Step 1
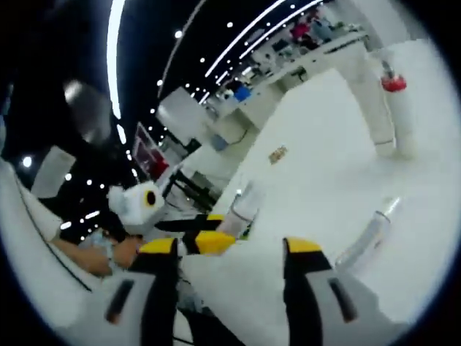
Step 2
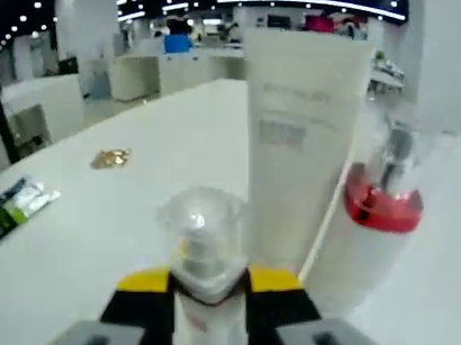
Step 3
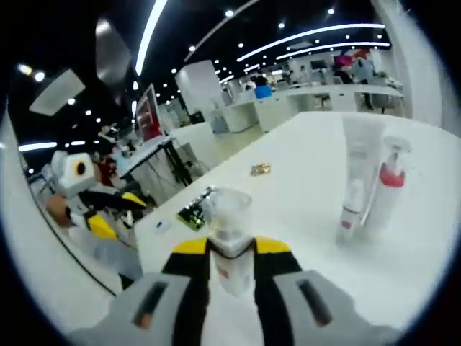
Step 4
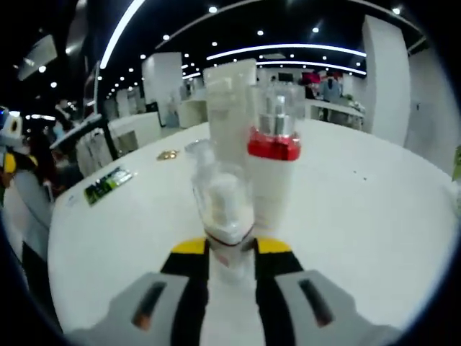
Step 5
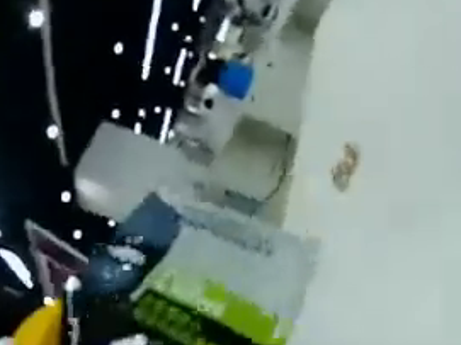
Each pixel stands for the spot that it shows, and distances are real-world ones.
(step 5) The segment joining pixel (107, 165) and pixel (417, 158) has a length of 4.77 metres.
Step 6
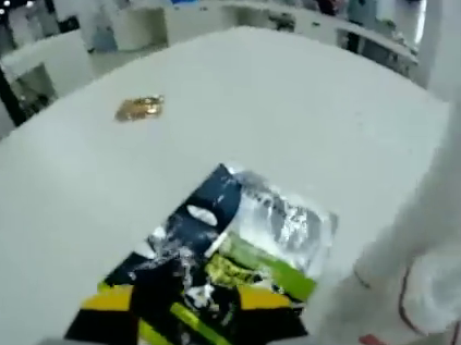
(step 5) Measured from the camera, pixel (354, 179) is 0.41 metres away.
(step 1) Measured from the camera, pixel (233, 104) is 3.12 metres away.
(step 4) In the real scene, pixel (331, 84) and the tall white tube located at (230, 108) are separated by 4.20 metres, point to point.
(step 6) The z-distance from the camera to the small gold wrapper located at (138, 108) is 0.29 metres.
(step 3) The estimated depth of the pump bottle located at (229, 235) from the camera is 0.09 metres.
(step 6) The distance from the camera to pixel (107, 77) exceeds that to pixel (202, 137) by 0.14 metres.
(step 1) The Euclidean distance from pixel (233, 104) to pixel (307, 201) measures 3.26 metres.
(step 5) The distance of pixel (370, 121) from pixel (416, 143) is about 0.13 metres.
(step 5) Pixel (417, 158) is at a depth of 0.29 metres.
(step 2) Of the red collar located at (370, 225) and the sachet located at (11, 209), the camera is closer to the red collar.
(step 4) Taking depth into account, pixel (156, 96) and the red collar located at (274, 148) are 4.67 metres apart.
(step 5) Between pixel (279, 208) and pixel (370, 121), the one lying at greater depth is pixel (279, 208).
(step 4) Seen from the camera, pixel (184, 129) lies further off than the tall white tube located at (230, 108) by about 3.55 metres.
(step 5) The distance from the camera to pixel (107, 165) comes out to 4.69 metres.
